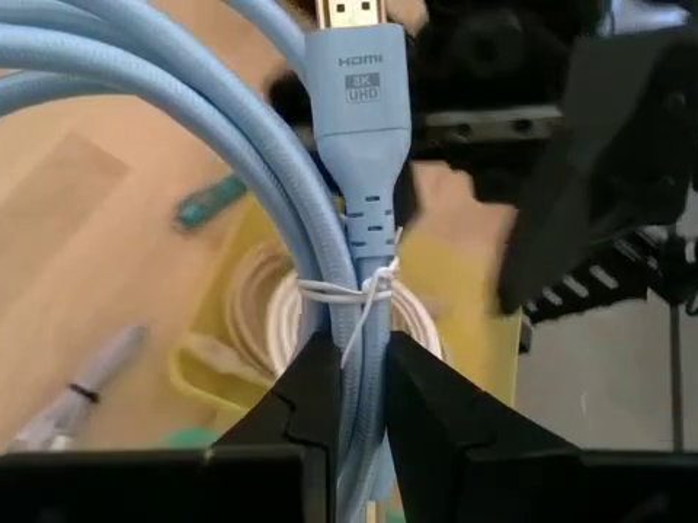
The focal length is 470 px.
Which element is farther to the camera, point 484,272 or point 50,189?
point 484,272

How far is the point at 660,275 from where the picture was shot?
657 mm

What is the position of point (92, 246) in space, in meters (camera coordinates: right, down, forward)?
(-0.178, -0.011, 0.313)

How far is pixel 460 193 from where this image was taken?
0.539m

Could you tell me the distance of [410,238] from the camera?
0.473 metres

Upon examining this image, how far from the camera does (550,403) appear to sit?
173.7 centimetres

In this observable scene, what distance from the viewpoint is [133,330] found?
296mm

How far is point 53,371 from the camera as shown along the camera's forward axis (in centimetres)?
27.6

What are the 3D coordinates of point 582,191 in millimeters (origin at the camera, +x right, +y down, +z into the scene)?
(60, -18, 125)

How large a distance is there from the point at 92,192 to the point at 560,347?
6.185ft

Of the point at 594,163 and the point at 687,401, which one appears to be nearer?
the point at 594,163

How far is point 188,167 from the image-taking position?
0.374 m

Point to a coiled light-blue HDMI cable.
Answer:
(346, 189)

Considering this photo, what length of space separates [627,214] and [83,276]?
307 mm

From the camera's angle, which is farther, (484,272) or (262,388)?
(484,272)

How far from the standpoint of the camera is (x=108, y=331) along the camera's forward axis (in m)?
0.300

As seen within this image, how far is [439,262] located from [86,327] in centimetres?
32.4

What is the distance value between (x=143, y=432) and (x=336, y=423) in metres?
0.265
